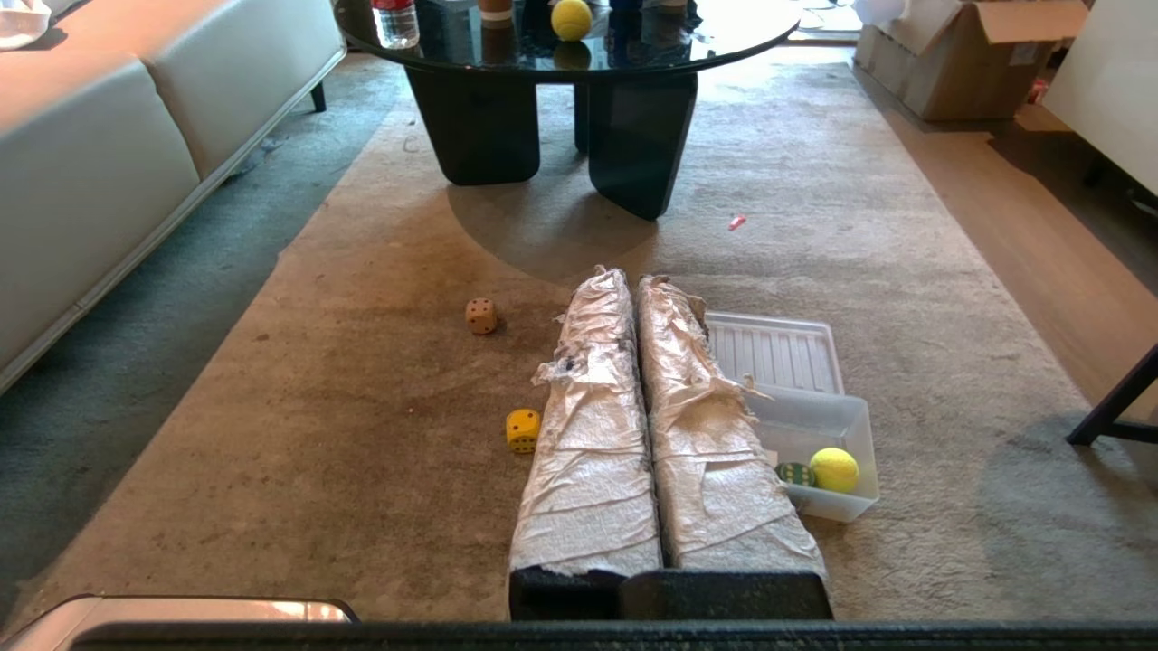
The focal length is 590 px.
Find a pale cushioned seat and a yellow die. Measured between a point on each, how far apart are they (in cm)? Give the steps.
Pale cushioned seat: pixel (94, 150), depth ≈ 91.5 cm
Yellow die: pixel (525, 419), depth ≈ 88.0 cm
Difference in the image plane ≈ 80.1 cm
Depth difference = 91.5 - 88.0 = 3.5 cm
Distance = √(difference in the image plane² + depth difference²) = √(80.1² + 3.5²) = 80.2 cm
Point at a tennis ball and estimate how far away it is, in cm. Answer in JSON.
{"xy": [834, 464], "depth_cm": 80.9}
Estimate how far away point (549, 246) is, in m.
1.27
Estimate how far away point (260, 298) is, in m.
1.16
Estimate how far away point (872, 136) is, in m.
1.66
